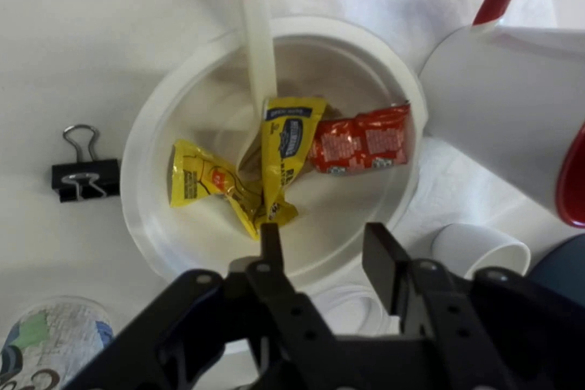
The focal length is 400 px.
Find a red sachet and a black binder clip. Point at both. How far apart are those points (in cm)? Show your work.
Red sachet: pixel (362, 141), depth ≈ 20.7 cm
Black binder clip: pixel (85, 179), depth ≈ 20.7 cm
Offset across the image ≈ 14.5 cm
Depth offset = 20.7 - 20.7 = 0.0 cm
Straight-line distance = √(offset across the image² + depth offset²) = √(14.5² + 0.0²) = 14.5 cm
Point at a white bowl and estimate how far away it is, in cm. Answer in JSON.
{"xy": [137, 183], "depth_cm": 16.7}
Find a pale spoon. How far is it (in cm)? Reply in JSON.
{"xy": [260, 60], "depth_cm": 15.9}
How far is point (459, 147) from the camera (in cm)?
23.5
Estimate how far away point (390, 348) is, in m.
0.093
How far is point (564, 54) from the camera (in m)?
0.177
